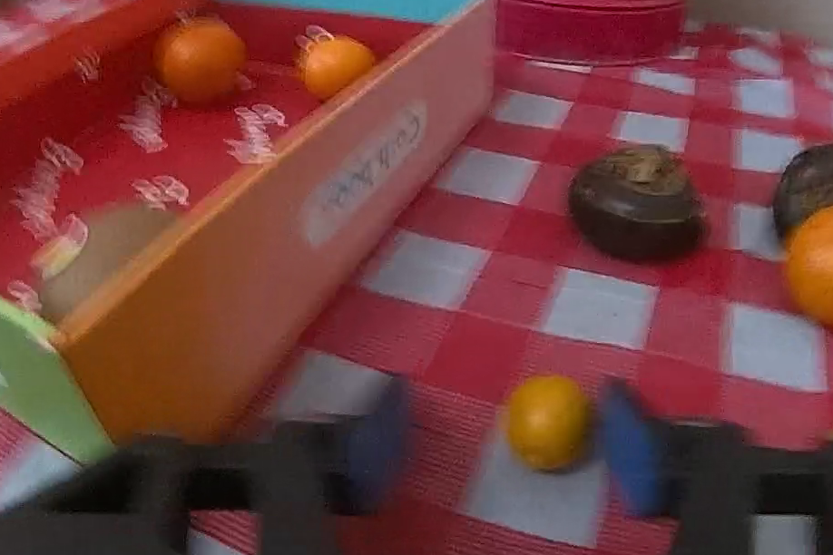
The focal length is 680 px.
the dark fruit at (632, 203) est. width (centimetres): 4.0
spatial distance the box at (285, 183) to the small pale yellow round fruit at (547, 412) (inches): 3.2
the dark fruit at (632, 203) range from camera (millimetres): 211
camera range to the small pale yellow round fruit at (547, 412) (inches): 5.7
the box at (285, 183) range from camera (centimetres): 15.7
